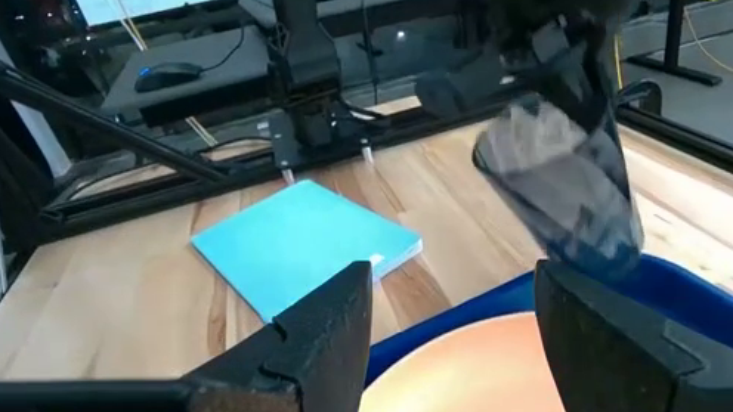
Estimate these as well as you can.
What's the camera's distance to the point at (687, 229) in mm? Leave out the unit. -> 390
How much farther from the camera is the point at (198, 12) than the point at (410, 384) in mm? Leave out the unit. -> 2587
Which of these two is further from the camera: the point at (124, 237), the point at (254, 31)? -> point at (254, 31)
Checking: how far is the point at (652, 98) from my camera right now in mm? Leave out the unit. -> 602
Compute the norm of the vector from the point at (337, 77) to the point at (687, 229). Answer in mm. Leave out the unit. -> 415
